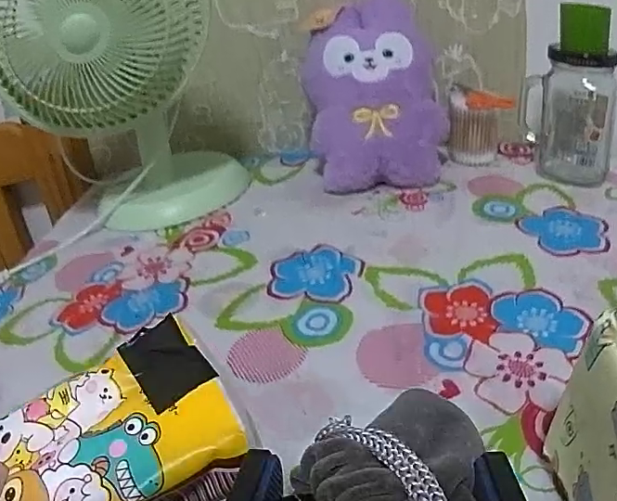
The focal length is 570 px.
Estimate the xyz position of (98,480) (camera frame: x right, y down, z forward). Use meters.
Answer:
(-0.048, 0.049, 0.115)

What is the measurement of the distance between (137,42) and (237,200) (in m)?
0.206

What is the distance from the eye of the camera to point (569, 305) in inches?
14.53

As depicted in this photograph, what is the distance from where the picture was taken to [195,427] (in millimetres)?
121

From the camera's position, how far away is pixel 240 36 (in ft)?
2.119

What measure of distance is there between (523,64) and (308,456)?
0.635 meters

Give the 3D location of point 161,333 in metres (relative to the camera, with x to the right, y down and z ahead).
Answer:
(-0.039, 0.021, 0.146)

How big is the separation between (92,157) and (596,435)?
2.306 feet

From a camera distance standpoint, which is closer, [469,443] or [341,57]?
[469,443]

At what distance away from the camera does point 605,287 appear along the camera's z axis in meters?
0.384

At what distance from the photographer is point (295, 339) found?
37.7 cm

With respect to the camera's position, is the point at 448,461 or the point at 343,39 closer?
the point at 448,461

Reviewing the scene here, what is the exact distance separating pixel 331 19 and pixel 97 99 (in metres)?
0.264

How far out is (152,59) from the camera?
459mm

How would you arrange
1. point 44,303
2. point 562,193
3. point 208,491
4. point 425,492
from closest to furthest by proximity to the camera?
point 425,492 → point 208,491 → point 44,303 → point 562,193

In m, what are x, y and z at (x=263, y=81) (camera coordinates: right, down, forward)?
(-0.056, -0.205, 0.671)

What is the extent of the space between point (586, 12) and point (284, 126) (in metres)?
0.376

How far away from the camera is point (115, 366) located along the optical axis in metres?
0.140

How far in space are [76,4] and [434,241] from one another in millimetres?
363

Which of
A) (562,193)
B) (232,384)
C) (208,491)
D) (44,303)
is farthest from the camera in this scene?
(562,193)

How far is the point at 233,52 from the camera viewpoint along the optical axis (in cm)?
65.5

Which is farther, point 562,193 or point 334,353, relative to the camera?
point 562,193

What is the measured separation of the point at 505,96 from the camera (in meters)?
0.646
